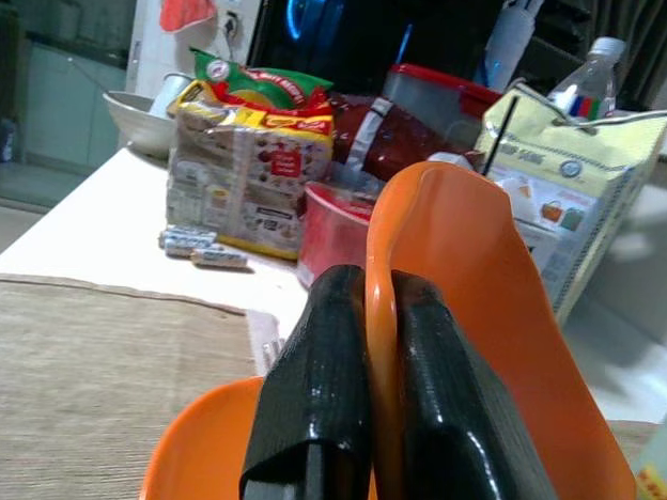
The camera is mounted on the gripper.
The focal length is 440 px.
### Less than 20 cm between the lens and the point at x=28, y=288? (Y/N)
N

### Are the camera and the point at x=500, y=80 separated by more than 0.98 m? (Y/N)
N

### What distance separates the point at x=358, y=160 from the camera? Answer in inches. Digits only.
17.8

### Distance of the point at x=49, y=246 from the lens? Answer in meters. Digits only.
0.320

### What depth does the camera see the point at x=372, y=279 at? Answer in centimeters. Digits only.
7.4

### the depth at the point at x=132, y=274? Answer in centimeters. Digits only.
31.9

